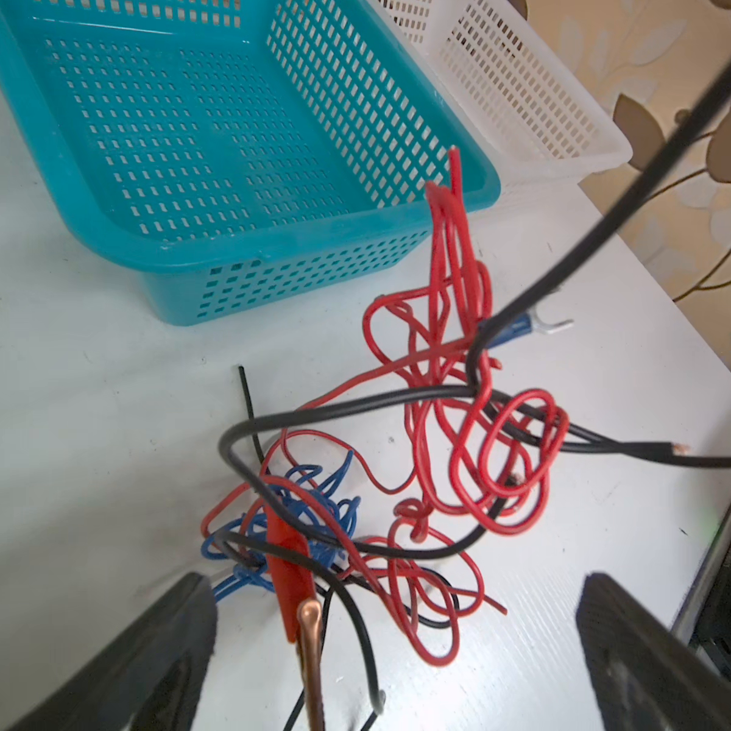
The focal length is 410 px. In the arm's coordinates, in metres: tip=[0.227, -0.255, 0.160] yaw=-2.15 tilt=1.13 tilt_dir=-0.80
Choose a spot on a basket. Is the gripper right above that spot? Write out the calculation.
Basket: pixel (239, 135)
Where the gripper would land: (320, 620)
Offset right in the picture ≈ -0.092 m
Offset up in the picture ≈ 0.340 m
Picture right, in the arm's axes = (cos(yaw), sin(yaw)) = (cos(-2.15), sin(-2.15)) = (-0.547, -0.837)
Picture up, in the arm's axes = (-sin(yaw), cos(yaw)) = (0.837, -0.547)
Move = offset right · picture right + offset up · picture up = -0.092 · (-0.547, -0.837) + 0.340 · (0.837, -0.547) = (0.335, -0.109) m
New position = tip + move = (0.227, -0.255) + (0.335, -0.109) = (0.562, -0.364) m
Length of the move = √(0.335² + (-0.109)²) = 0.352 m
Lined up (within 0.02 m)? 0.352 ≥ 0.02, so no
